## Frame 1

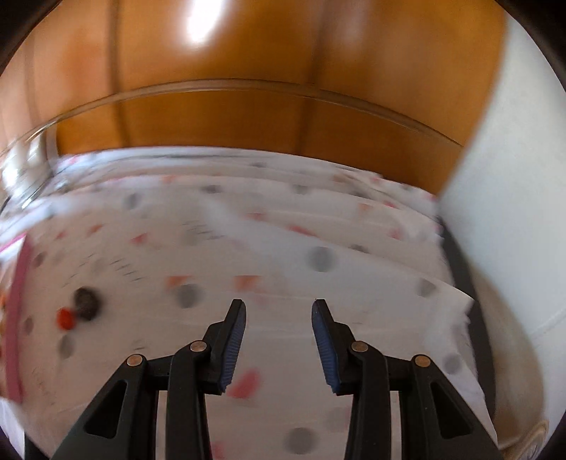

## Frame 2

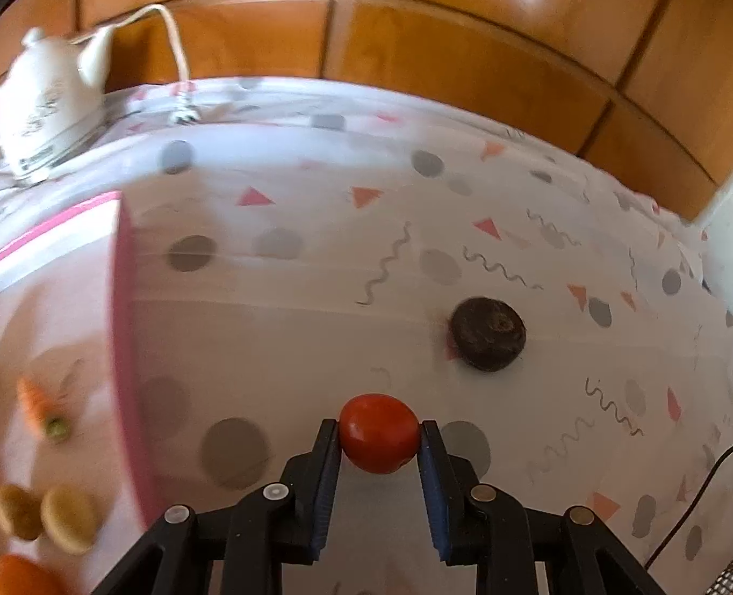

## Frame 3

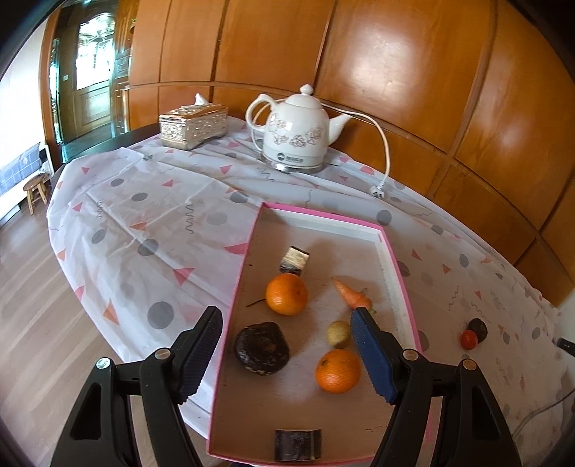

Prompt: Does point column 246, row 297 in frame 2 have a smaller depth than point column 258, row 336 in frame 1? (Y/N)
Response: Y

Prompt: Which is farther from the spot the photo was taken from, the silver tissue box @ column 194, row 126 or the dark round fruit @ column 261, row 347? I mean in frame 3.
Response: the silver tissue box

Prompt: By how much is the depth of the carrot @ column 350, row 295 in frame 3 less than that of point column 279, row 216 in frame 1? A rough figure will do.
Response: 0.07 m

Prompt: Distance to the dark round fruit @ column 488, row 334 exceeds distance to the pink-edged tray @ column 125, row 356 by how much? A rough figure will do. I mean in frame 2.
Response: ~0.04 m

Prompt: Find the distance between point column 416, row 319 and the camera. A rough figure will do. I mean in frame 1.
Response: ~0.22 m

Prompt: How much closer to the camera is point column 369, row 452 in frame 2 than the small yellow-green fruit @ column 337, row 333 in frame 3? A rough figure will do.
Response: 0.09 m

